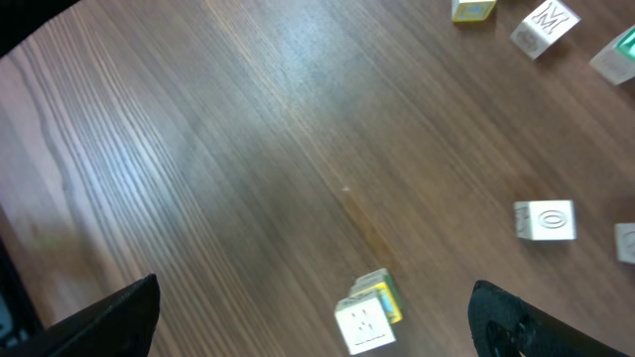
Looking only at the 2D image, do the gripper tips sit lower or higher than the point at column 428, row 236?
Lower.
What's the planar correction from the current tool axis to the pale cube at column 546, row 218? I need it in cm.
17.9 cm to the right / 6.0 cm down.
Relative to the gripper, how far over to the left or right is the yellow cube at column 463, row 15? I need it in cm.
13.5 cm to the right.
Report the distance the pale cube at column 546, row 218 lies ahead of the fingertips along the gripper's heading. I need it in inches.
5.6 in.
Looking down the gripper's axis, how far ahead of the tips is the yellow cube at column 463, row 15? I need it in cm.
25.6 cm.
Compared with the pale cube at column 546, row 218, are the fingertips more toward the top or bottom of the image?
Bottom.
